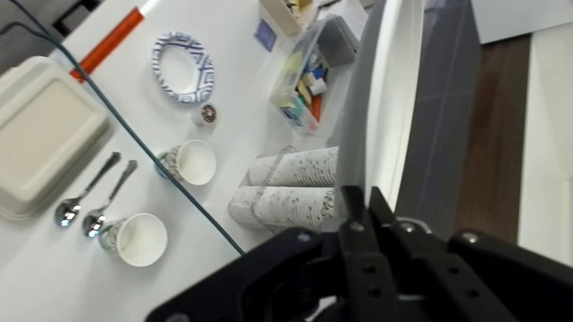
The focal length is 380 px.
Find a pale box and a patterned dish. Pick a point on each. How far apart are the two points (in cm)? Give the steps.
Pale box: at (34, 135), depth ~ 56.0 cm
Patterned dish: at (204, 72), depth ~ 87.0 cm
Difference across the image ~ 25.4 cm
Depth difference = 87.0 - 56.0 = 31.0 cm
Total distance = sqrt(difference across the image**2 + depth difference**2) = sqrt(25.4**2 + 31.0**2) = 40.1 cm
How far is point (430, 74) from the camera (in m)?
1.033
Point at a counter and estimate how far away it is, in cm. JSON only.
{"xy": [34, 296], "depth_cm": 61.3}
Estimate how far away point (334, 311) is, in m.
0.091
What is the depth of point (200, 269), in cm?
86.1
